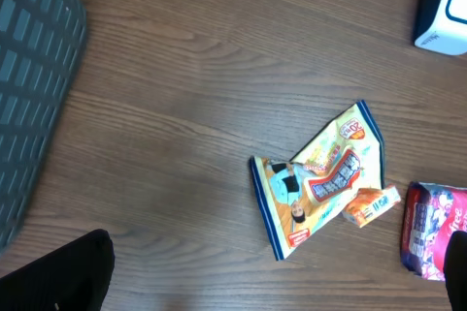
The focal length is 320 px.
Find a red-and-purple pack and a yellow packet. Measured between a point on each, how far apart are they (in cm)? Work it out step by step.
Red-and-purple pack: pixel (446, 208), depth ≈ 44.0 cm
Yellow packet: pixel (308, 186), depth ≈ 42.1 cm
Offset in the image plane ≈ 19.9 cm
Depth offset = 44.0 - 42.1 = 1.9 cm
Straight-line distance = √(offset in the image plane² + depth offset²) = √(19.9² + 1.9²) = 20.0 cm
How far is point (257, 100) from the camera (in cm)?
46.1
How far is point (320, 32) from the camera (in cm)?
48.1
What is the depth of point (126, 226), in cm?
42.3
